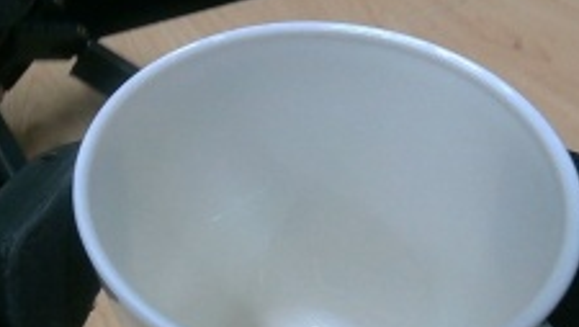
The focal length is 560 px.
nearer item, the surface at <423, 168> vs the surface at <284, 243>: The surface at <423, 168>
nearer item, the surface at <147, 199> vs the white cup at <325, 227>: The surface at <147, 199>
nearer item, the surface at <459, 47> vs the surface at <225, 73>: The surface at <225, 73>
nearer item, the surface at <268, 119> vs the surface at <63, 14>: The surface at <268, 119>
